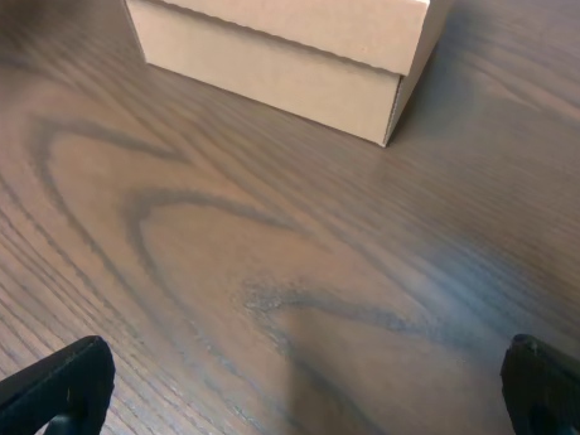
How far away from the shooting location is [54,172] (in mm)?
255

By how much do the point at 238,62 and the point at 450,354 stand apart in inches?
8.17

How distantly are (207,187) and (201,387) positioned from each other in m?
0.113

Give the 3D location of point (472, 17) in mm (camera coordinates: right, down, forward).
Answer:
(151, -166, 331)

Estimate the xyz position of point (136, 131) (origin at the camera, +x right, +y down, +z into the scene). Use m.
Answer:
(-0.100, -0.056, 0.271)

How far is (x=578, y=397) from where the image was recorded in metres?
0.067

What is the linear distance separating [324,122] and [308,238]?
8.6cm

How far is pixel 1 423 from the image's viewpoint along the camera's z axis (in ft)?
0.224

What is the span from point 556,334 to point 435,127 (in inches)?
5.58

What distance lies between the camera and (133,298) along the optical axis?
21.1cm

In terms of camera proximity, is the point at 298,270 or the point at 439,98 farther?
the point at 439,98

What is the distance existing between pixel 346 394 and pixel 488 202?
138 millimetres

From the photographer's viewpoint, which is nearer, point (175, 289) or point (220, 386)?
point (220, 386)

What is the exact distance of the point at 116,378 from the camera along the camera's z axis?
19.1 cm

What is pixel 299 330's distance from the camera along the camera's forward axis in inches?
7.90

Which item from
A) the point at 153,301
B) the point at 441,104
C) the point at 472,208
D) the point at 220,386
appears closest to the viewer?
the point at 220,386

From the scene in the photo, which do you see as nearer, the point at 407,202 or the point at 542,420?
the point at 542,420

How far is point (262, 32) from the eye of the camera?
0.229 m

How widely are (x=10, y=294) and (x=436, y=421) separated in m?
0.219

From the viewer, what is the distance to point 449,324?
20.0cm

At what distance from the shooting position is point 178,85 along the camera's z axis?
294 millimetres

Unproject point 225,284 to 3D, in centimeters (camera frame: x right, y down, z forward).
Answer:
(-3.4, 3.5, 21.4)

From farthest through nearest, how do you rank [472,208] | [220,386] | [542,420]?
[472,208] → [220,386] → [542,420]
